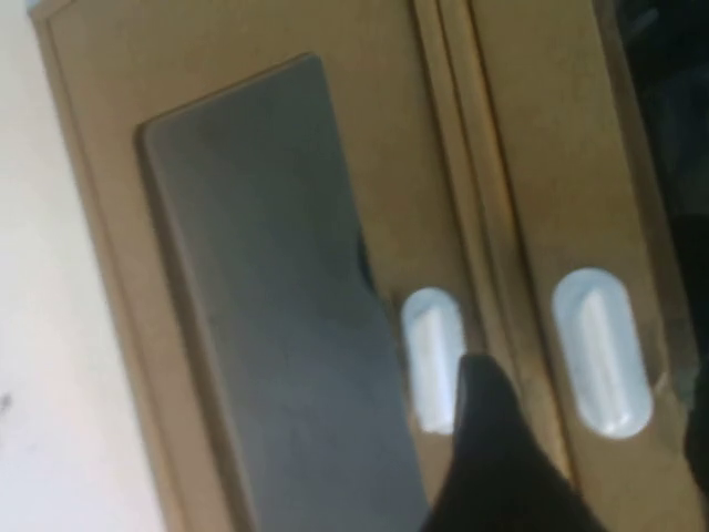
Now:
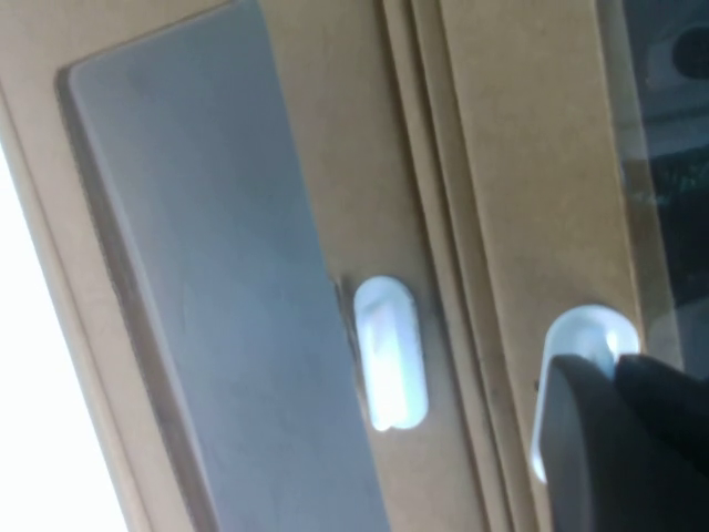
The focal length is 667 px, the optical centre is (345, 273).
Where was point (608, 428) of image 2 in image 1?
on the gripper
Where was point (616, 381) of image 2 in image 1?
on the gripper
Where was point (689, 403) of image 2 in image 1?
on the gripper
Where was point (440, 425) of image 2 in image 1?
out of view
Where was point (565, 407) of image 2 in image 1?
on the gripper
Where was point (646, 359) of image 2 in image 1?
on the gripper
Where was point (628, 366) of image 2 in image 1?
on the gripper
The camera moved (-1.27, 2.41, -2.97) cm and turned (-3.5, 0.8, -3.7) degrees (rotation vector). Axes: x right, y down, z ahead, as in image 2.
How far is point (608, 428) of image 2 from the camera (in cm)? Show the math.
In image 1: it moves with the camera, so can't triangulate
Depth by eye ≈ 8.7 cm
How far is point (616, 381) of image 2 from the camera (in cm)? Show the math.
In image 1: it moves with the camera, so can't triangulate
Depth by eye ≈ 11.1 cm
